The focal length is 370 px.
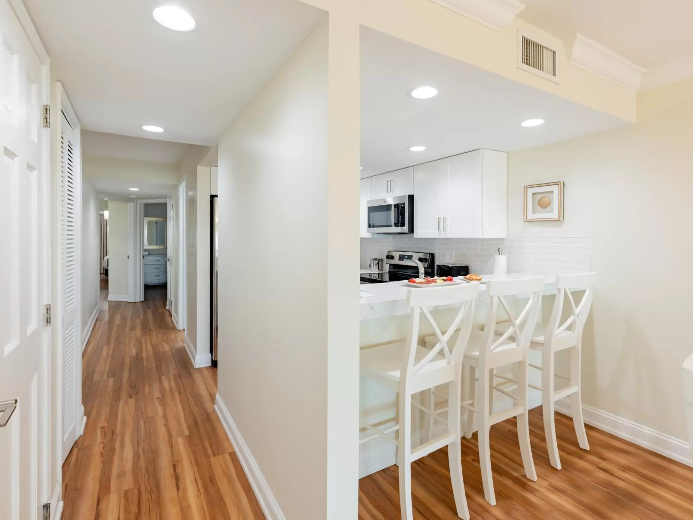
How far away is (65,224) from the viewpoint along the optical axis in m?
2.04

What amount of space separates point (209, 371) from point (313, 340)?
9.32ft

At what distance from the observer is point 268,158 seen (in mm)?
1837

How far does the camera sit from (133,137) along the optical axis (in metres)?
3.73

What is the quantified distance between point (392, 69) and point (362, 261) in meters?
3.81

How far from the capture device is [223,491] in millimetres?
1985

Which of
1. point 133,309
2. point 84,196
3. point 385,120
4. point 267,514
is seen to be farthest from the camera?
point 133,309

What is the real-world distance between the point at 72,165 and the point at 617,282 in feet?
12.2

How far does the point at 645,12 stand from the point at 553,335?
1.71 m

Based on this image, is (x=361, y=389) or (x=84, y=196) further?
(x=84, y=196)

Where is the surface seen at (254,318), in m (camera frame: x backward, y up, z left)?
(-2.07, -0.33, 0.52)

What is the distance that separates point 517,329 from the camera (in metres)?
2.03

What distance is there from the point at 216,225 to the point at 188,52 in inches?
93.7

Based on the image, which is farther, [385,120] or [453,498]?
[385,120]

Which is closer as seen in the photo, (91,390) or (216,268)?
(91,390)

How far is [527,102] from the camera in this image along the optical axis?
6.79ft

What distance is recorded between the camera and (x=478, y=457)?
7.60 feet

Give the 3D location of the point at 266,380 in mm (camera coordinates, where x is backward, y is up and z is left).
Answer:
(-1893, -619, 409)

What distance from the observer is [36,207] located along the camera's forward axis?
145cm

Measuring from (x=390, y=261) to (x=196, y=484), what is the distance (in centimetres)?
314

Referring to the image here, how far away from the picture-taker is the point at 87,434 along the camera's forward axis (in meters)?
2.53

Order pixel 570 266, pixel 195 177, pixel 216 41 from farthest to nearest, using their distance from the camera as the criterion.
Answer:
pixel 195 177 > pixel 570 266 > pixel 216 41

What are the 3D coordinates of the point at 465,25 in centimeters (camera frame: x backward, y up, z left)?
(-161, 103, -52)
